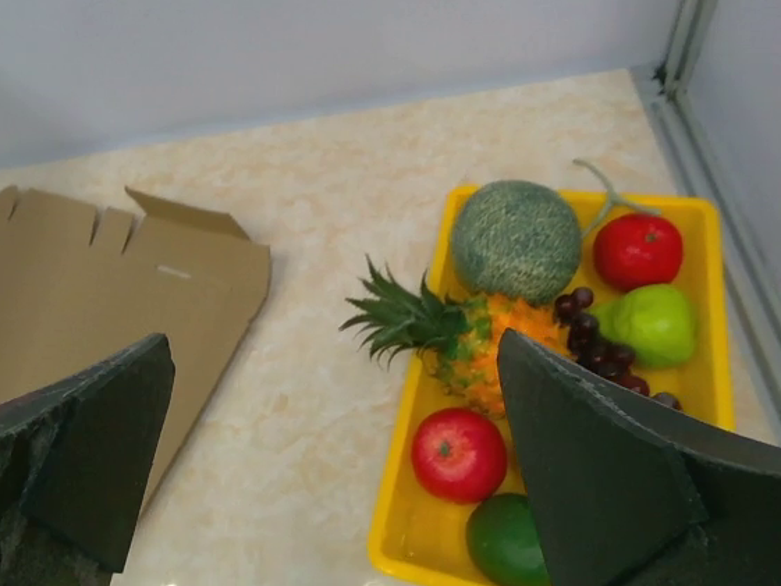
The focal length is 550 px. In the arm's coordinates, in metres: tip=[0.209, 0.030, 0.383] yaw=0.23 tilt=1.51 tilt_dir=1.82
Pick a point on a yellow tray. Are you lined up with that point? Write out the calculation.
Yellow tray: pixel (415, 539)
Where the gripper would land if it went straight down: (446, 555)
Gap right in the image ≈ -0.024 m
Gap up in the image ≈ 0.012 m
Image right, in the arm's axes = (cos(yaw), sin(yaw)) = (cos(0.23), sin(0.23)) = (0.974, 0.228)
Image up, in the arm's axes = (-sin(yaw), cos(yaw)) = (-0.228, 0.974)
Move = gap right × image right + gap up × image up = -0.024 × (0.974, 0.228) + 0.012 × (-0.228, 0.974) = (-0.026, 0.006) m
Target = tip + move = (0.209, 0.030) + (-0.026, 0.006) = (0.183, 0.036) m
Distance to move = √((-0.026)² + 0.006²) = 0.027 m
Lined up (within 0.02 m)? 0.027 ≥ 0.02, so no
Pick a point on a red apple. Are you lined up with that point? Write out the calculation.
Red apple: pixel (458, 451)
Where the gripper would land if it went straight down: (446, 555)
Gap right in the image ≈ 0.020 m
Gap up in the image ≈ 0.061 m
Image right, in the arm's axes = (cos(yaw), sin(yaw)) = (cos(0.23), sin(0.23)) = (0.974, 0.228)
Image up, in the arm's axes = (-sin(yaw), cos(yaw)) = (-0.228, 0.974)
Move = gap right × image right + gap up × image up = 0.020 × (0.974, 0.228) + 0.061 × (-0.228, 0.974) = (0.006, 0.064) m
Target = tip + move = (0.209, 0.030) + (0.006, 0.064) = (0.215, 0.094) m
Distance to move = √(0.006² + 0.064²) = 0.064 m
Lined up (within 0.02 m)? 0.064 ≥ 0.02, so no
